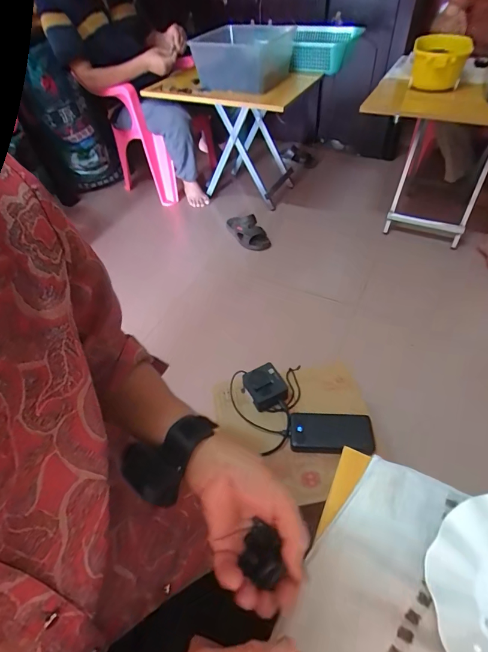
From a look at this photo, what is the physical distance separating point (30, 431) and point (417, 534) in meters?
0.36

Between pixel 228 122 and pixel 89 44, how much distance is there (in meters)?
0.58

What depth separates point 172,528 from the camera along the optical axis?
410 mm

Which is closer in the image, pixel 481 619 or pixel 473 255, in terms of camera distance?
pixel 481 619

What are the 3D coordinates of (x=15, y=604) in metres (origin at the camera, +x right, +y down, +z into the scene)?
(-0.157, 0.191, 0.238)

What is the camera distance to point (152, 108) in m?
1.34

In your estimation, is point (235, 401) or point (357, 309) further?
point (357, 309)

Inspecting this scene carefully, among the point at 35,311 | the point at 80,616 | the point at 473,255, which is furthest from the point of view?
the point at 473,255

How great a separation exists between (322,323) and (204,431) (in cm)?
146.6

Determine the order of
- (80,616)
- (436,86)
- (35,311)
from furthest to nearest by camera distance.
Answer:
(436,86) → (80,616) → (35,311)

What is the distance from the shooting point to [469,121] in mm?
995

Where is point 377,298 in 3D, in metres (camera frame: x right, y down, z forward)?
(0.596, -0.125, 1.548)

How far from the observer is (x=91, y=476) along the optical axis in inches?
10.67

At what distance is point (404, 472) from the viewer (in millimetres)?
374

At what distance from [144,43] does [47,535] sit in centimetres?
165.6

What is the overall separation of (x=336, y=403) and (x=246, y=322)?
118.0cm

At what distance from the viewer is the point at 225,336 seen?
1.94 metres

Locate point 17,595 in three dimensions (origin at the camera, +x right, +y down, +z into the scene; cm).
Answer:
(-15.6, 18.5, 23.8)

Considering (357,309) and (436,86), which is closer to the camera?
(436,86)

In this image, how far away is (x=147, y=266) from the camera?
6.170ft

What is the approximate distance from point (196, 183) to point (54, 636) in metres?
1.65

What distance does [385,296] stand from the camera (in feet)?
5.01

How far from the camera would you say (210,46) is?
1.28m
